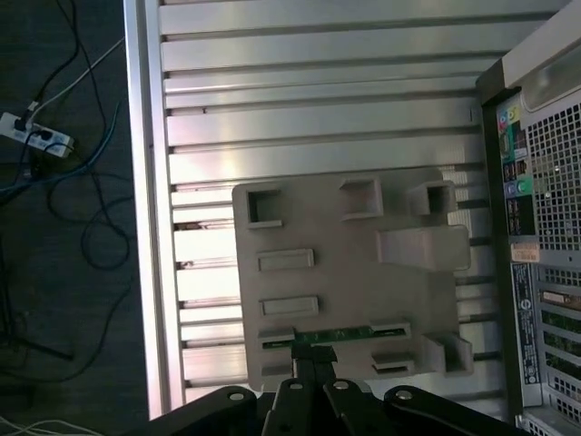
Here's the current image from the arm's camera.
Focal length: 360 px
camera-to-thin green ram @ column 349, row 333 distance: 35.3 cm
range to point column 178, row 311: 36.6 cm
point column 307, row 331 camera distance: 35.7 cm
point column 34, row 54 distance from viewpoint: 119.7 cm
